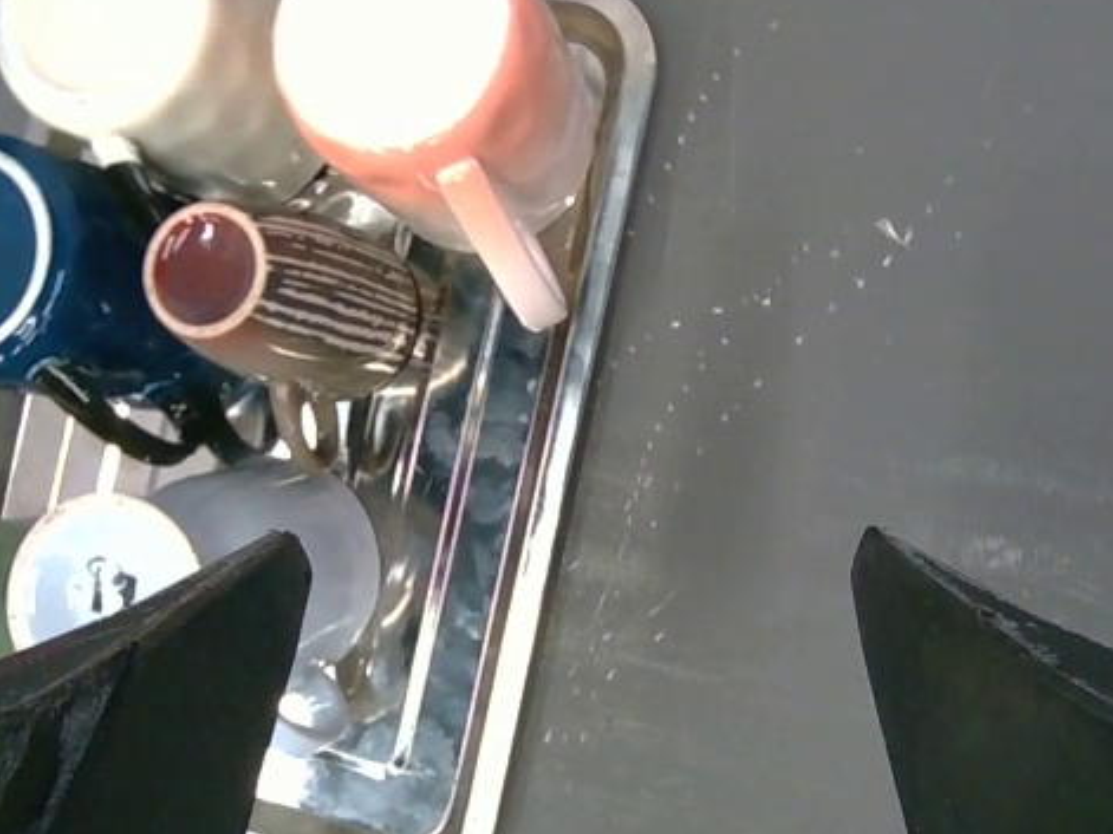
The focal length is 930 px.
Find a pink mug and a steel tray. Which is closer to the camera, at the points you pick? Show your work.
Pink mug: pixel (431, 79), depth ≈ 26.1 cm
Steel tray: pixel (457, 466), depth ≈ 34.9 cm
Comparison: 26.1 < 34.9
Answer: pink mug
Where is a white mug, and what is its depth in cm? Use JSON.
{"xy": [133, 20], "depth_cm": 28.7}
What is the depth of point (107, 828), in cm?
8.8
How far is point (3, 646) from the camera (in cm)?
29.9
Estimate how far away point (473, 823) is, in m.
0.335
